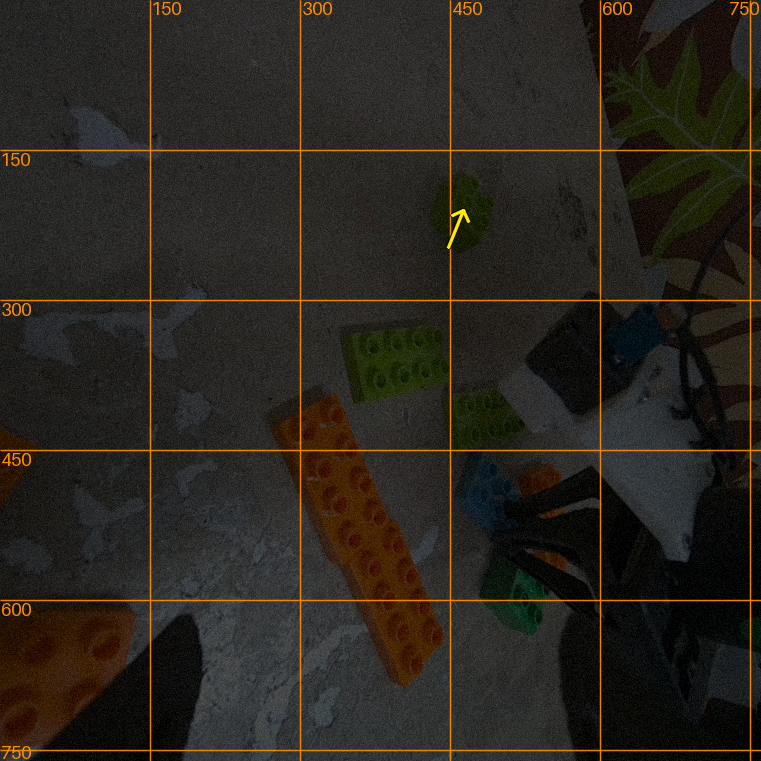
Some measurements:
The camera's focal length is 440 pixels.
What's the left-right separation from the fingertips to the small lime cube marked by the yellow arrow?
1.9 in to the right or so.
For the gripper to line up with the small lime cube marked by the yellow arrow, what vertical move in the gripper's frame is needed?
About 2.3 in up.
